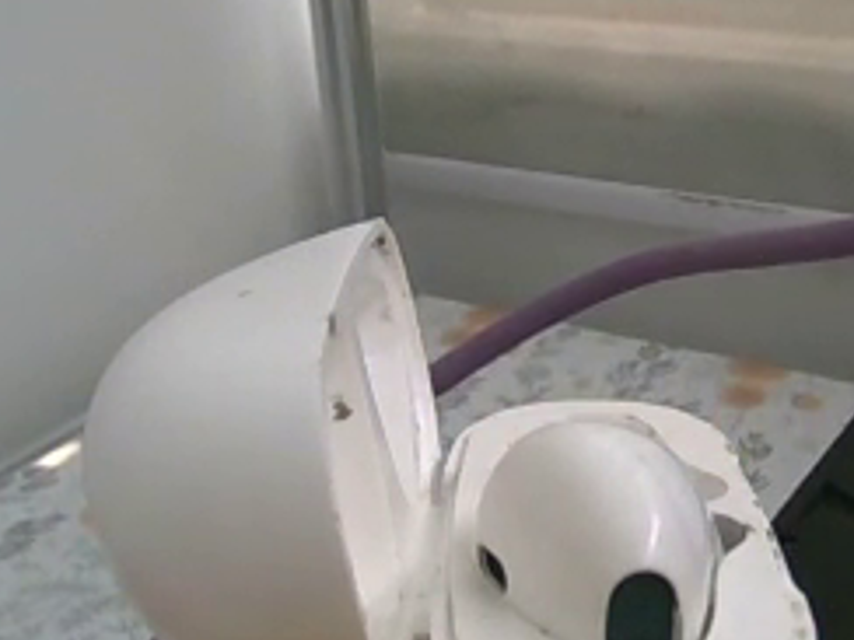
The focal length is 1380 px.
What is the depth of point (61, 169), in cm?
84.8
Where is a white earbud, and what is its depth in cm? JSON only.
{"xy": [596, 543], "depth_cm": 6.8}
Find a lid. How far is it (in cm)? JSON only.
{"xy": [264, 428], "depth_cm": 6.9}
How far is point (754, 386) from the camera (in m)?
0.835
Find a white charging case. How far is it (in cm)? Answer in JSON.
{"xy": [278, 508], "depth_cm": 6.8}
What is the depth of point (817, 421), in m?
0.790
